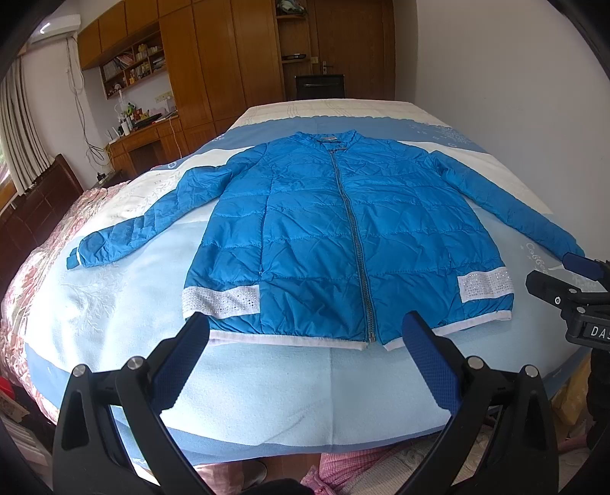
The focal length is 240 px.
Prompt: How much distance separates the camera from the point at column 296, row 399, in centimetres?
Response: 18.5 centimetres.

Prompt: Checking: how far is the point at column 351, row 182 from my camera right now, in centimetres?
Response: 39.5 centimetres.

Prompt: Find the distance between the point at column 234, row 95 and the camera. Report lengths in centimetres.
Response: 178.5 centimetres.

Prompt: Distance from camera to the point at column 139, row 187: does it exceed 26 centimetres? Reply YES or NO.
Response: YES.

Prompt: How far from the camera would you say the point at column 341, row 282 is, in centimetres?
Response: 25.2 centimetres.

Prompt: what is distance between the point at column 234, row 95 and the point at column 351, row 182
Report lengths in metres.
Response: 2.072 metres.

